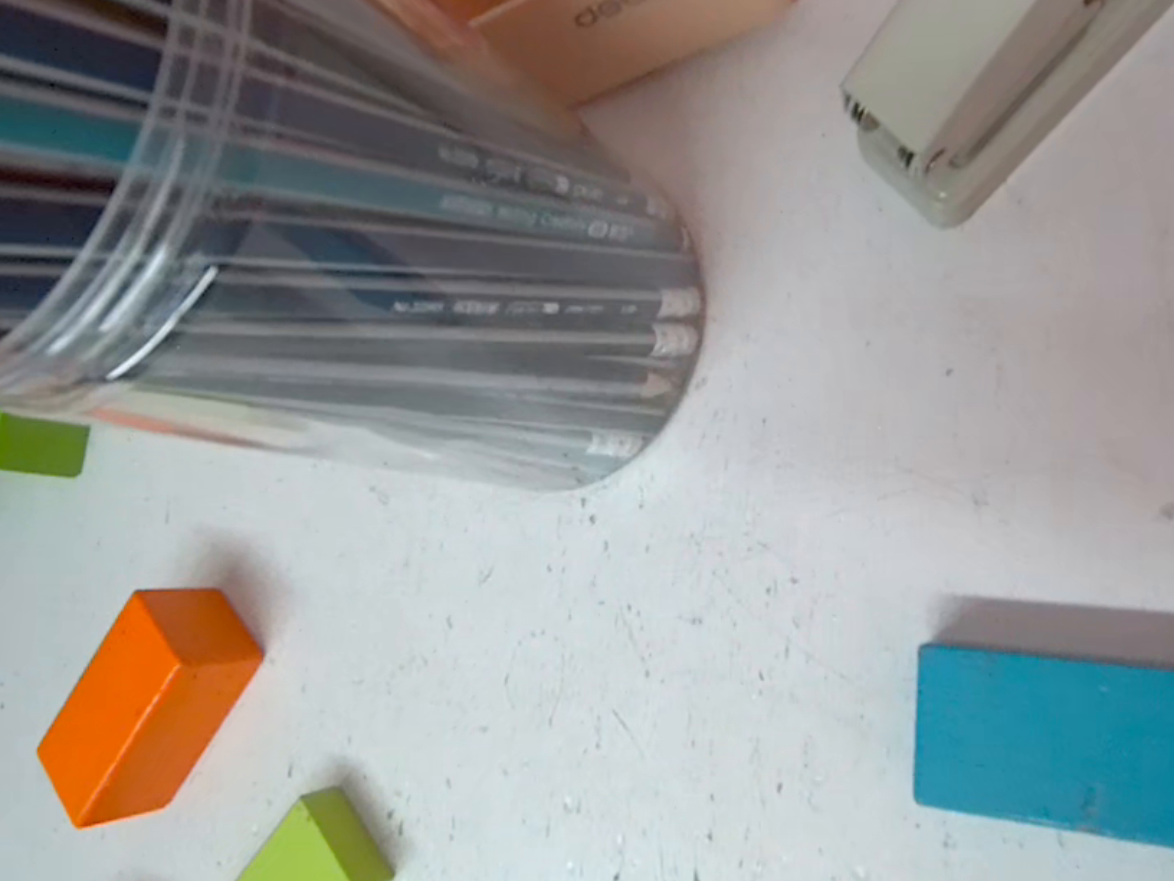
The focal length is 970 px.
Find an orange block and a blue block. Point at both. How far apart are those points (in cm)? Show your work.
Orange block: pixel (176, 661), depth ≈ 26.7 cm
Blue block: pixel (1117, 752), depth ≈ 18.2 cm
Offset across the image ≈ 22.2 cm
Depth offset = 26.7 - 18.2 = 8.5 cm
Distance = √(offset across the image² + depth offset²) = √(22.2² + 8.5²) = 23.8 cm
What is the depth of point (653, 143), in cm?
25.8
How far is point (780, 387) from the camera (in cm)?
23.4
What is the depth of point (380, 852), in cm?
26.5
